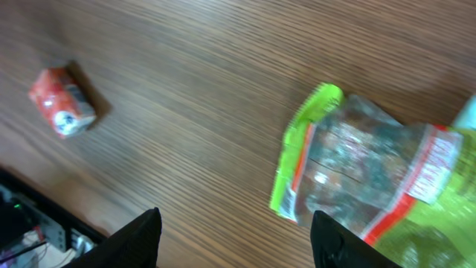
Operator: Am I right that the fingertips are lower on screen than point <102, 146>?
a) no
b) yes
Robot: b) yes
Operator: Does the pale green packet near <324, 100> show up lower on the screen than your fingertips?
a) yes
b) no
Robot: b) no
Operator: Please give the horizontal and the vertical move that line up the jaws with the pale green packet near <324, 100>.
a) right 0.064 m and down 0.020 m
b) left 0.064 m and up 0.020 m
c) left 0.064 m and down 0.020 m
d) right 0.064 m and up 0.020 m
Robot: d) right 0.064 m and up 0.020 m
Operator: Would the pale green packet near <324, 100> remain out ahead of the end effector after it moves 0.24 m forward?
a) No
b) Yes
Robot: a) No
